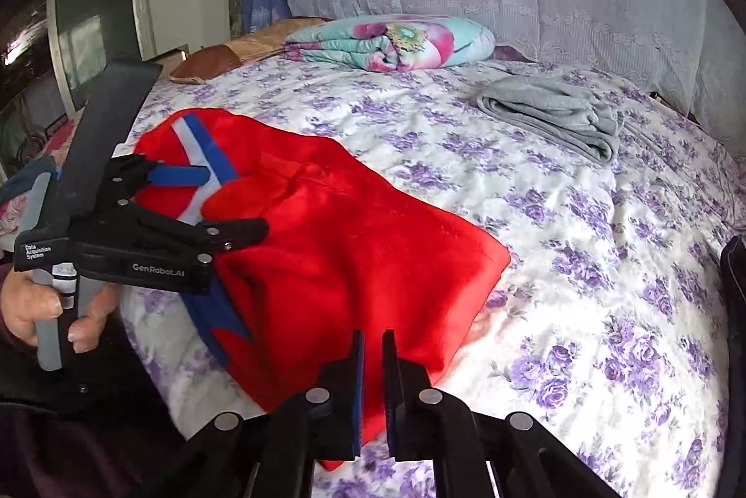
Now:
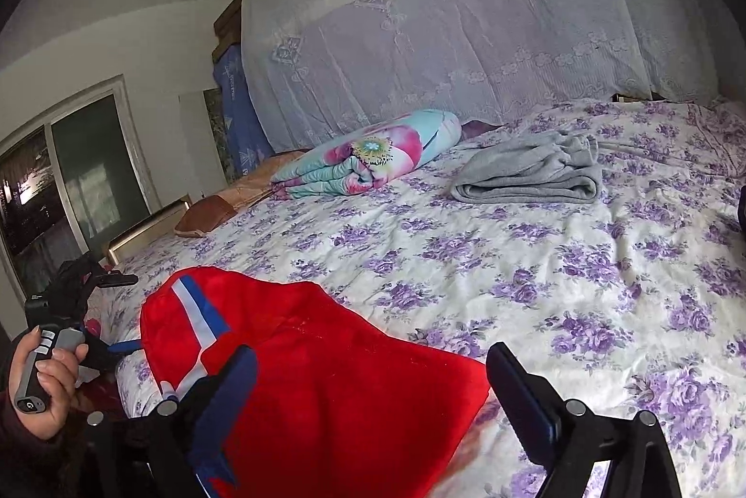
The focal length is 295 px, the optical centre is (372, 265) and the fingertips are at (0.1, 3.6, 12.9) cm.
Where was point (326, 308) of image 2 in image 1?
[349, 163]
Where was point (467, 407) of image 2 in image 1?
[489, 285]
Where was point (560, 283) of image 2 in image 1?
[564, 216]
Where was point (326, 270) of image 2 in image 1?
[342, 133]
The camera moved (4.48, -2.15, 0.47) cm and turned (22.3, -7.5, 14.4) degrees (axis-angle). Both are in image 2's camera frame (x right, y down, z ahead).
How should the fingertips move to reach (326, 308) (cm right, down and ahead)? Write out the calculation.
Match in image 1: (349, 163)
Lens distortion: small
Corrected for the turn = (349, 163) rotated by (-22.3, 7.5, -14.4) degrees = (379, 284)
Disparity in x = 379 - 326 = 53 px
Pixels from centre = 379 - 372 = 7 px
Depth = (focal length * move right - pixels from centre * move ahead) / disparity = (295 * 4.48 - 7 * 0.47) / 53 = (1321.6 - 3.29) / 53 = 1318.31 / 53 = 24.9 cm
Right of the camera = (x - centre x) * depth / focal length = (326 - 372) * 24.9 / 295 = -3.9 cm
Down from the camera = (y - centre y) * depth / focal length = (308 - 265) * 24.9 / 295 = 3.6 cm
Offset = (right, down, depth) - fingertips = (-3.9, 3.6, 24.9) - (0.1, 3.6, 12.9) = (-4.0, 0.0, 12.0) cm
Is that point where the fingertips would close? no
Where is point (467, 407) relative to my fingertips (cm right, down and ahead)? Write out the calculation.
Match in image 1: (489, 285)
Lens distortion: large, but it mostly cancels out here
Corrected for the turn = (489, 285) rotated by (-22.3, 7.5, -14.4) degrees = (567, 372)
Disparity in x = 567 - 467 = 100 px
Pixels from centre = 567 - 372 = 195 px
Depth = (focal length * move right - pixels from centre * move ahead) / disparity = (295 * 4.48 - 195 * 0.47) / 100 = (1321.6 - 91.65) / 100 = 1229.95 / 100 = 12.3 cm
Right of the camera ~ 4.5 cm
Down from the camera ~ 6.7 cm
Offset = (right, down, depth) - fingertips = (4.5, 6.7, 12.3) - (0.1, 3.6, 12.9) = (4.4, 3.1, -0.6) cm
Is that point where the fingertips would close? no
